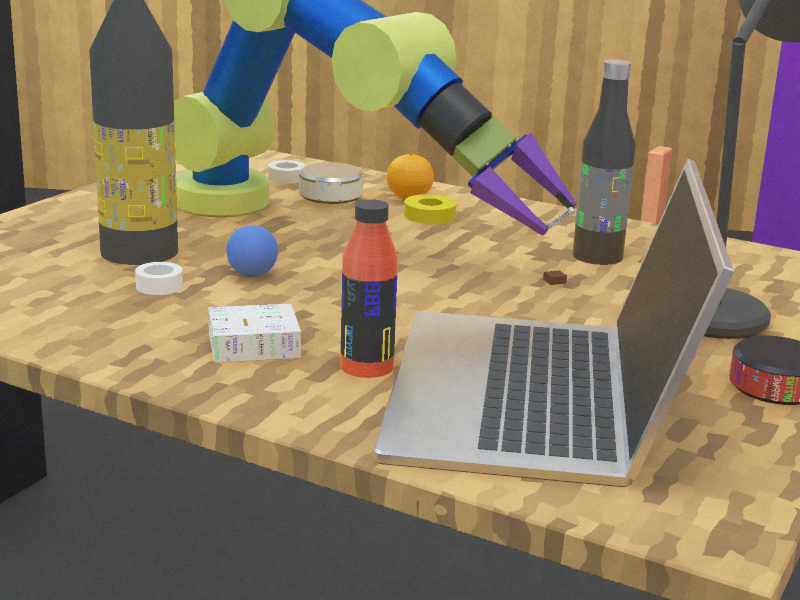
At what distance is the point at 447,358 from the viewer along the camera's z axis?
3.810 ft

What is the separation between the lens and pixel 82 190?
1.647 meters

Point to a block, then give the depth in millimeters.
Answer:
(555, 277), 1383 millimeters

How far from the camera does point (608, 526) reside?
3.023 feet

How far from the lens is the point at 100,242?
1.412 metres

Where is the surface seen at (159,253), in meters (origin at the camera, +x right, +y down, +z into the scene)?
(-0.271, -0.052, 1.401)

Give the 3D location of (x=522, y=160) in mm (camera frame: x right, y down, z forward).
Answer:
(131, -149, 1334)

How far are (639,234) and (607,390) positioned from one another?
1.629 feet

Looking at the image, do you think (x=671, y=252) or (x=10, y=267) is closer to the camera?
(x=671, y=252)

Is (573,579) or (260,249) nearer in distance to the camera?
(260,249)

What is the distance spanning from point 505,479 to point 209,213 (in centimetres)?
70.6

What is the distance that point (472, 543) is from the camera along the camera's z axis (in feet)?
8.046

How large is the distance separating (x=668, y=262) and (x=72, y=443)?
6.442ft

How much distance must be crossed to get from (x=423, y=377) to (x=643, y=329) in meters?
0.200

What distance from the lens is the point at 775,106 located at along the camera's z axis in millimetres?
2898

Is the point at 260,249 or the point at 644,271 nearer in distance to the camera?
the point at 644,271

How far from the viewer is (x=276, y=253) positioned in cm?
136.1

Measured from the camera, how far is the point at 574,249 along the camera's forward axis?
147.0 centimetres
